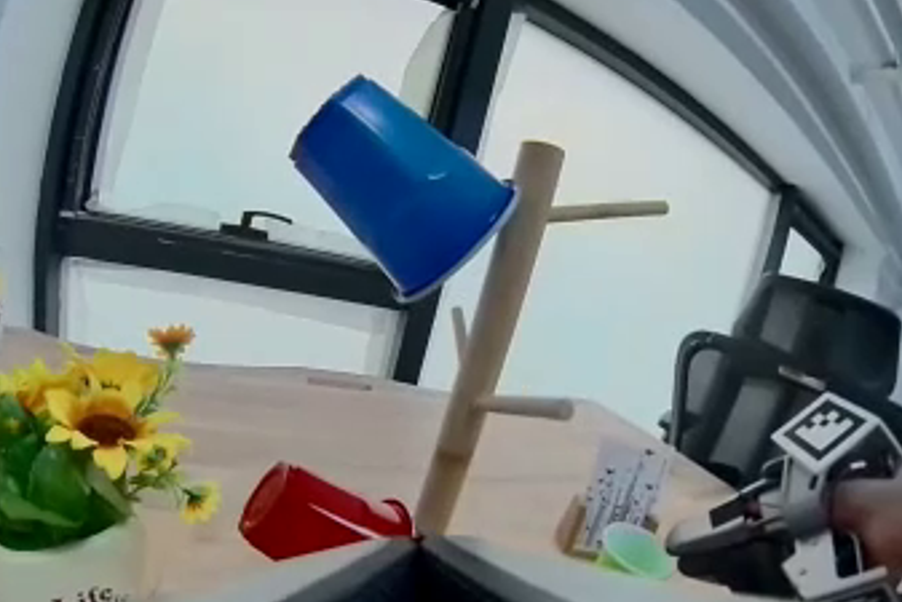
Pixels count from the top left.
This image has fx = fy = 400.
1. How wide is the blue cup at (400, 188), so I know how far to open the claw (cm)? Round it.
5 cm
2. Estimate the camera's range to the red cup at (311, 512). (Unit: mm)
190 mm
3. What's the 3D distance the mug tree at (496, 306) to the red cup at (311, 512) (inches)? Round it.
5 in
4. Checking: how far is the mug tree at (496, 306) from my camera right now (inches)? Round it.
7 in
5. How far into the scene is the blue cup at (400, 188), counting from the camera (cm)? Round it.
14 cm
